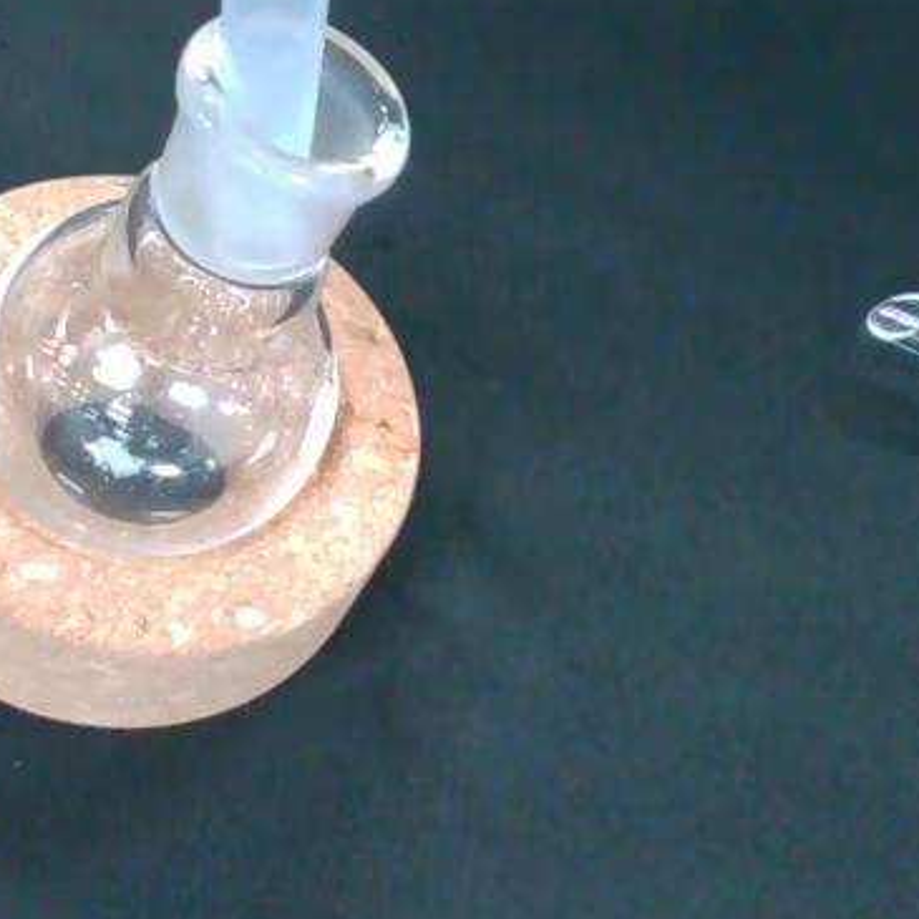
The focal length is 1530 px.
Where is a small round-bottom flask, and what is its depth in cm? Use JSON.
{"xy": [152, 353], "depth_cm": 19.7}
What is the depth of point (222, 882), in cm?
21.5
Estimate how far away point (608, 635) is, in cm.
25.5
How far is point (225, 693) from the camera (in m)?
0.219
